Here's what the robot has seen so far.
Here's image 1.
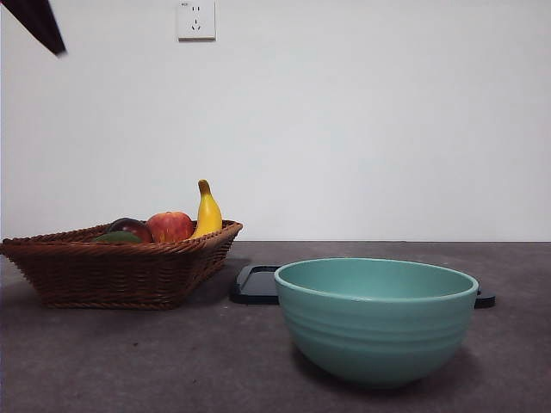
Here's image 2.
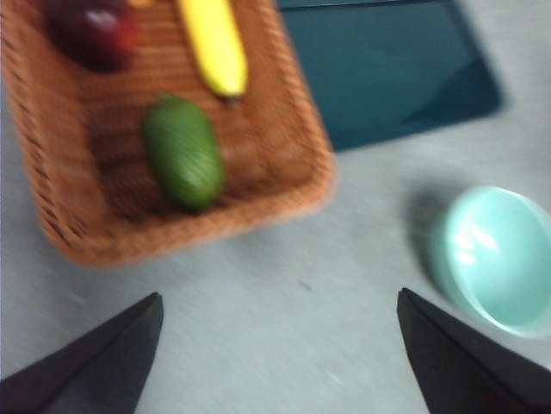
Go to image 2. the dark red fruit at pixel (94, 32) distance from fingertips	9.6 inches
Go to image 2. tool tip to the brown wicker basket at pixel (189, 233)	5.6 inches
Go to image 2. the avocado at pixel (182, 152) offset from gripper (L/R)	Left by 2.7 inches
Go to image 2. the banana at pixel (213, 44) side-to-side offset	Left by 2.2 inches
